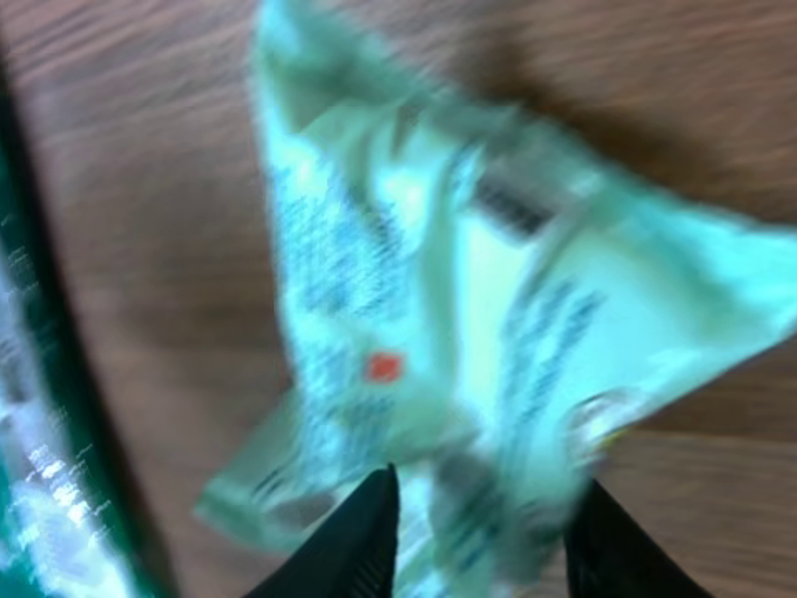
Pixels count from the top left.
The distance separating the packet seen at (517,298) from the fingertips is 4.3 centimetres.
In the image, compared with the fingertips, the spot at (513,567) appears lower.
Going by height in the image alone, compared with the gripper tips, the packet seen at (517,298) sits higher.
